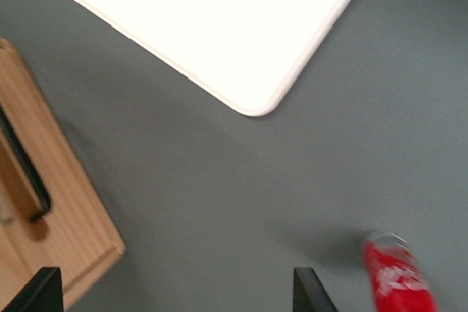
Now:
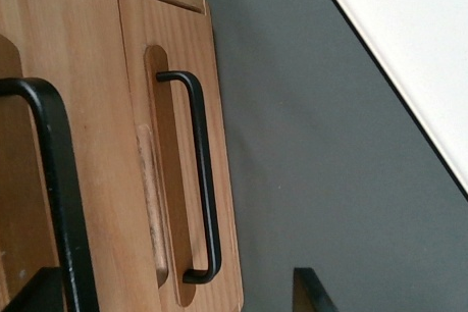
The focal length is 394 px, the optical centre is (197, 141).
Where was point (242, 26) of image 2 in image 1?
[37, 46]
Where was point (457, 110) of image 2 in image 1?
[180, 43]
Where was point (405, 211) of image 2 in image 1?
[186, 124]
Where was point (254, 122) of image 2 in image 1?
[73, 109]
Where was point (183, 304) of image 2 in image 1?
[37, 239]
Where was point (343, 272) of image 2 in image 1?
[173, 187]
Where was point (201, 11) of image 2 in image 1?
[1, 47]
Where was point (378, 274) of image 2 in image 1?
[193, 177]
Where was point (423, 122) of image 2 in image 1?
[165, 60]
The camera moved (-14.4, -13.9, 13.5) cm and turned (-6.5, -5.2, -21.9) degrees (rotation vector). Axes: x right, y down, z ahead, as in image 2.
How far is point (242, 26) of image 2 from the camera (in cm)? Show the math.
Same point in image 1: (37, 46)
Lens distortion: small
Without the rotation = (37, 46) rotated by (6.5, 5.2, 21.9) degrees = (126, -46)
Disparity in x = 126 − 242 = -116 px
Pixels from centre = 126 − 197 = -71 px
Depth = (focal length × move right − pixels from centre × move ahead) ÷ disparity = (394 × (-14.4) − (-71) × 13.5) ÷ (-116) = (-5673.6 − (-958.5)) ÷ (-116) = -4715.1 ÷ (-116) = 40.6 cm
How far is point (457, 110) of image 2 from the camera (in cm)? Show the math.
Same point in image 1: (180, 43)
Lens distortion: small
Without the rotation = (180, 43) rotated by (6.5, 5.2, 21.9) degrees = (263, 2)
Disparity in x = 263 − 457 = -194 px
Pixels from centre = 263 − 197 = 66 px
Depth = (focal length × move right − pixels from centre × move ahead) ÷ disparity = (394 × (-14.4) − 66 × 13.5) ÷ (-194) = (-5673.6 − 891) ÷ (-194) = -6564.6 ÷ (-194) = 33.8 cm
